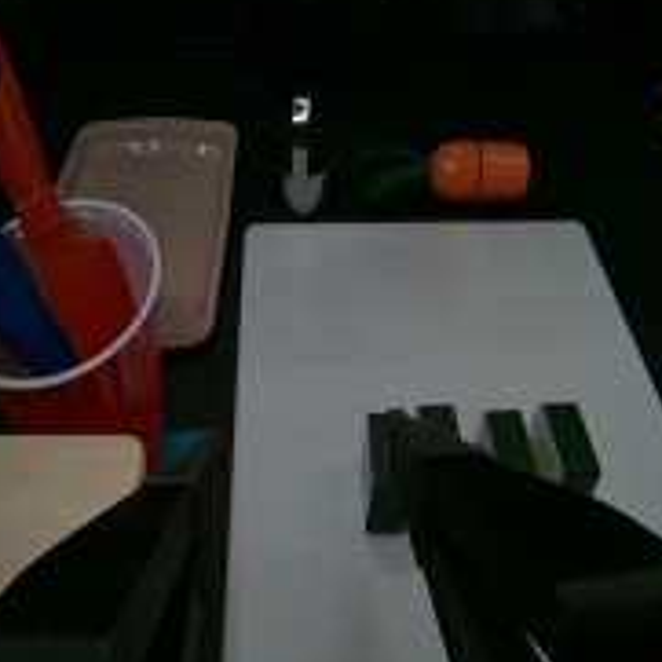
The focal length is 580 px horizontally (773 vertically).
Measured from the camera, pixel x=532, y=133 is 53.7 centimetres away.
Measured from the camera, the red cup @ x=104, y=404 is 24.8 centimetres away.
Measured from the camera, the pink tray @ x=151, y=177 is 48.0 centimetres away.
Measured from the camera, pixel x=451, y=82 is 57.9 centimetres away.
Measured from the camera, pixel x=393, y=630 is 28.6 centimetres away.
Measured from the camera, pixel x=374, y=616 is 29.0 centimetres away.
